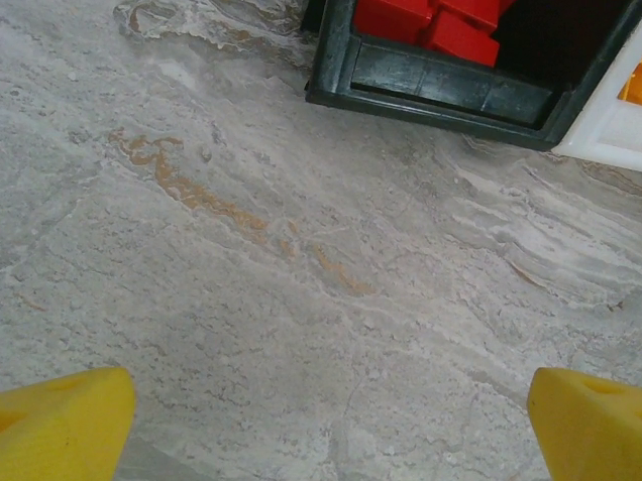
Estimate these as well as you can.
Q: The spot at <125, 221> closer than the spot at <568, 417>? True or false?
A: false
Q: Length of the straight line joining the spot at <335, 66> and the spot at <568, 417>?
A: I get 127 mm.
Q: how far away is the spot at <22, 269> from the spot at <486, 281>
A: approx 193 mm
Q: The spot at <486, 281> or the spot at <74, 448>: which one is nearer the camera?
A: That would be the spot at <74, 448>.
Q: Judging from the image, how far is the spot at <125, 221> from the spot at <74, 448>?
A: It's about 95 mm.
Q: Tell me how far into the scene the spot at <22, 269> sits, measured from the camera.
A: Roughly 139 mm from the viewpoint.
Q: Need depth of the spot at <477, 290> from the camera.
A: It's roughly 189 mm from the lens.
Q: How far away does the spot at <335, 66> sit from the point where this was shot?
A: 144 mm.
